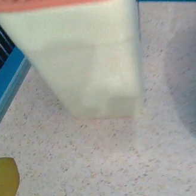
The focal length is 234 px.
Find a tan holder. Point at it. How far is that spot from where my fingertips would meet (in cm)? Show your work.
Where the fingertips would meet: pixel (131, 171), depth ~ 9.3 cm
Tan holder: pixel (81, 44), depth ~ 21.7 cm
Forward = object depth - fingertip depth = 21.7 - 9.3 = 12.4 cm
Right of the fingertips ~ -4.5 cm
Down from the fingertips ~ -7.3 cm
Total distance = sqrt(forward**2 + right**2 + down**2) = sqrt(12.4**2 + (-4.5)**2 + (-7.3)**2) = 15.1 cm
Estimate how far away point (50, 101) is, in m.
0.376
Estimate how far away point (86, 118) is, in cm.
34.1
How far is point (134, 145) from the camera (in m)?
0.314
